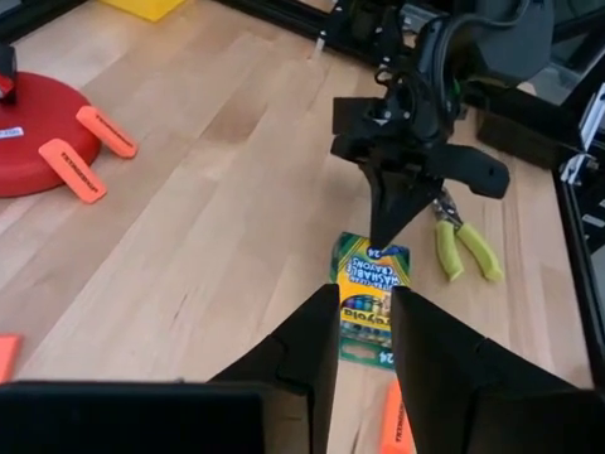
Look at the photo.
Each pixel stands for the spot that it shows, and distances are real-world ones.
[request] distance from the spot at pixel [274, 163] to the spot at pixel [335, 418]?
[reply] 10.8 inches
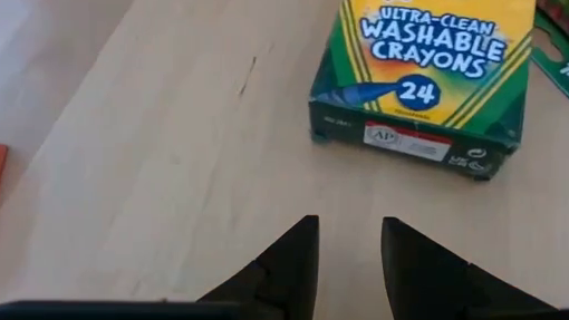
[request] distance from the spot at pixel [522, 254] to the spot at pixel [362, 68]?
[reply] 3.5 inches
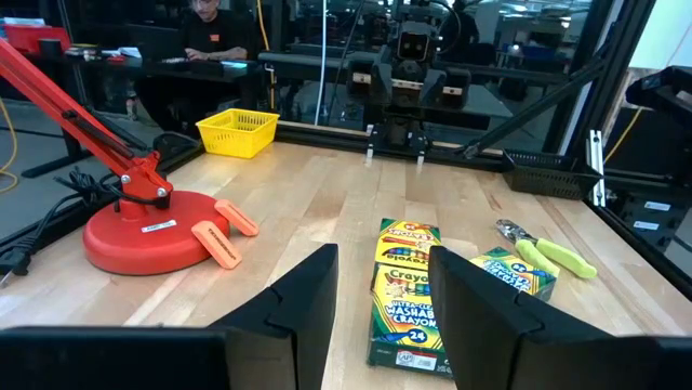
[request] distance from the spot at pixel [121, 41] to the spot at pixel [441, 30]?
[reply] 105.7 inches
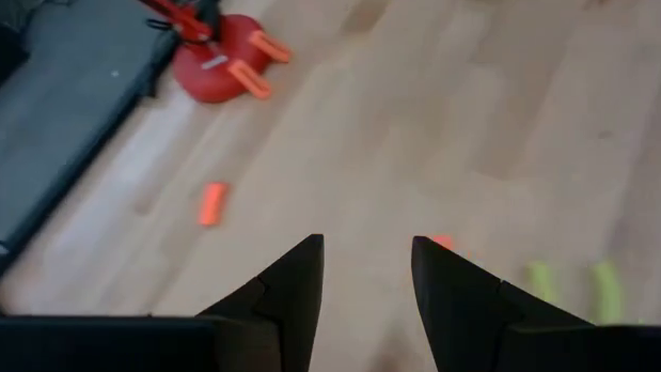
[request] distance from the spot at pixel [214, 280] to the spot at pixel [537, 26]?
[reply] 19.1 inches
